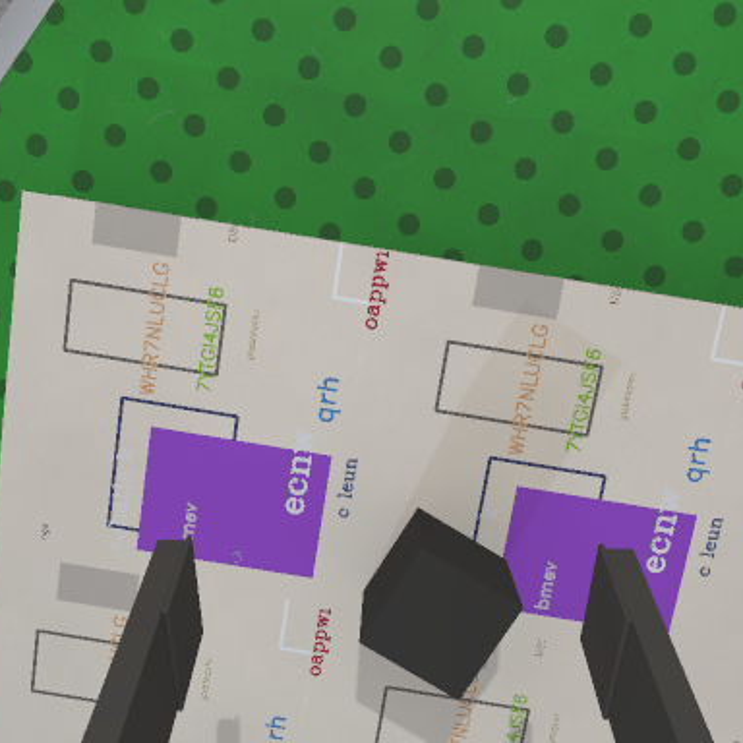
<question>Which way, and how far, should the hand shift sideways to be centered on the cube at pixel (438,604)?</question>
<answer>Right 10 millimeters</answer>
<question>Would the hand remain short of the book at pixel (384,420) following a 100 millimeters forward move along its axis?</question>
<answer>No</answer>
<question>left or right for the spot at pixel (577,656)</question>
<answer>Right</answer>
